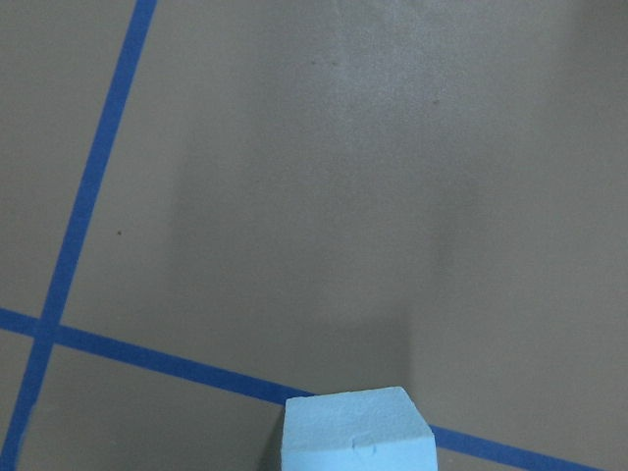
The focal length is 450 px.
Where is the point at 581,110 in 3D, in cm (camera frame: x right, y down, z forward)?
(13.9, -6.4, 23.6)

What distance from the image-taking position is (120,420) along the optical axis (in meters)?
0.228

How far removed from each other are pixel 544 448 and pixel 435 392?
0.213ft

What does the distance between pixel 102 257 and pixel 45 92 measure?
8.8 centimetres

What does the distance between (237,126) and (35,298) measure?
0.134 m

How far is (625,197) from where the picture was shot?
236 mm

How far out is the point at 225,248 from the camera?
0.230m

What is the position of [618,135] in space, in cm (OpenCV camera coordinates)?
(15.9, -5.1, 23.6)

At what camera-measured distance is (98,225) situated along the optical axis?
22.8 centimetres

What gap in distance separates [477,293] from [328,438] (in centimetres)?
11.0

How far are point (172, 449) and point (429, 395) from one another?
0.439 ft

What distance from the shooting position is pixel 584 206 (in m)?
0.236

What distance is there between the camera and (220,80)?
0.754ft

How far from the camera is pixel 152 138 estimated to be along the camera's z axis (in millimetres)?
229

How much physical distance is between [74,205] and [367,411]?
0.567 ft

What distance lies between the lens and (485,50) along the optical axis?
23.4cm

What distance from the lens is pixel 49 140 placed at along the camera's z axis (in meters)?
0.227

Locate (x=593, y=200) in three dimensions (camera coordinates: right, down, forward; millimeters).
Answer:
(146, -17, 236)
